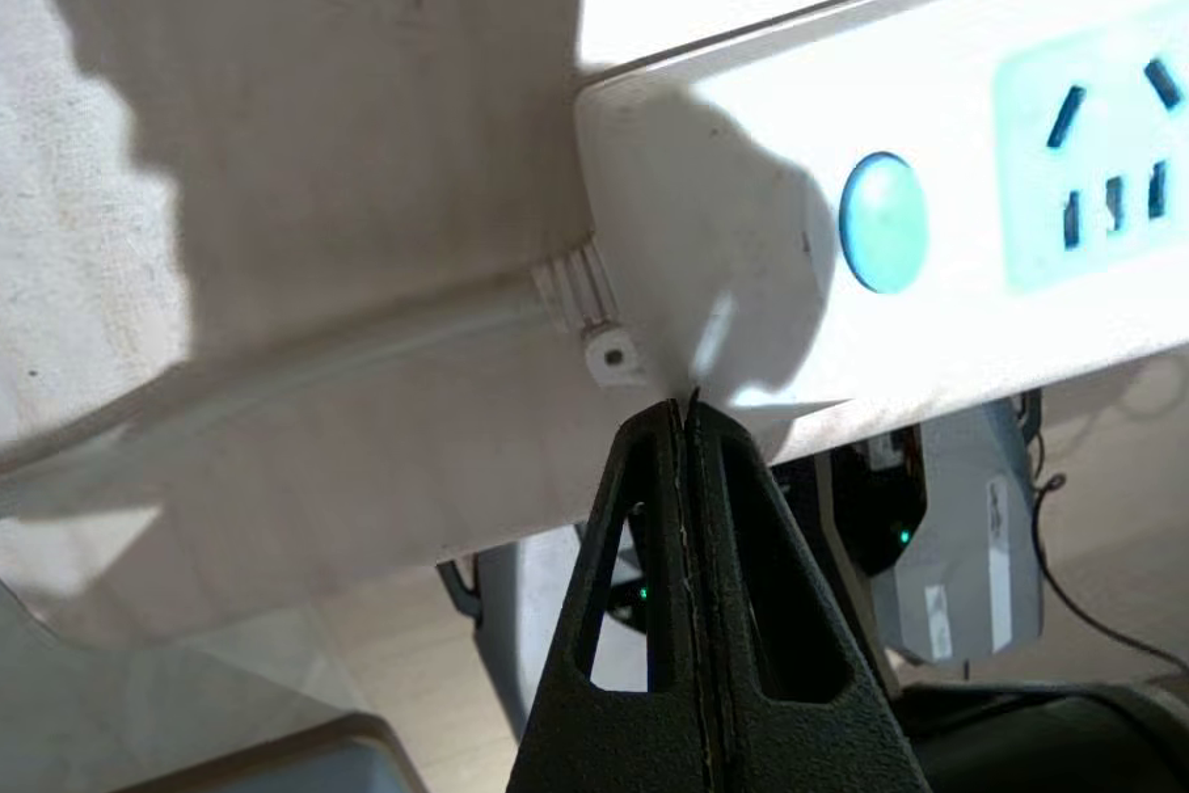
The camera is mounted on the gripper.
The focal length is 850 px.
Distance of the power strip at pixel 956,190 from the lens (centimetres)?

12.3

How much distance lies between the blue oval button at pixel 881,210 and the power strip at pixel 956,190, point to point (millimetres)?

12

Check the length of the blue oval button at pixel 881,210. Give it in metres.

0.020

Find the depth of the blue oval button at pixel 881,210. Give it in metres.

0.121

